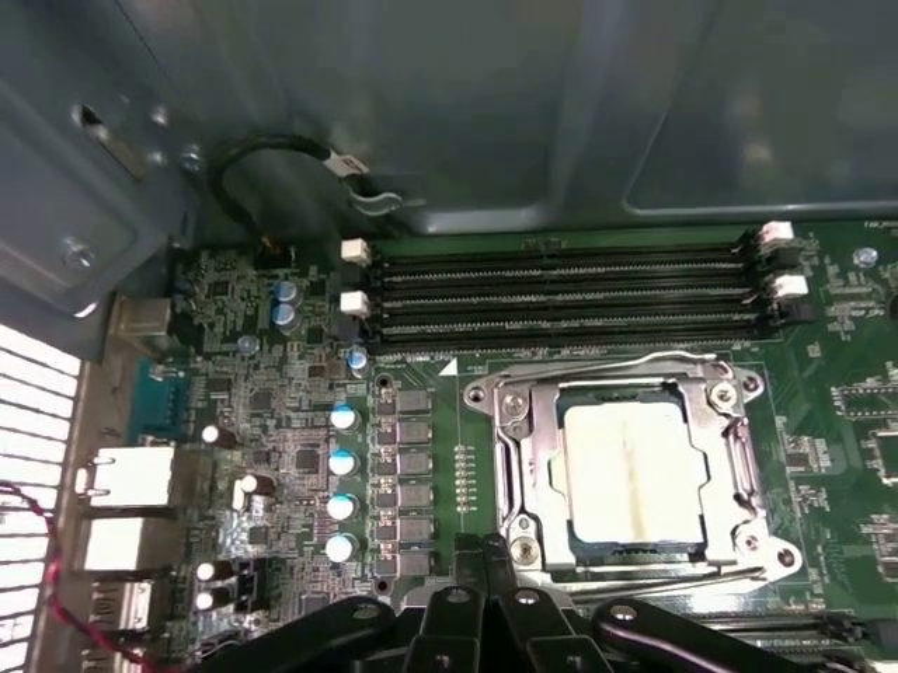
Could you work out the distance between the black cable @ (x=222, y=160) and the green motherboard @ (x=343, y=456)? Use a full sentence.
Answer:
The green motherboard @ (x=343, y=456) lies at a distance from the black cable @ (x=222, y=160) of about 3.8 inches.
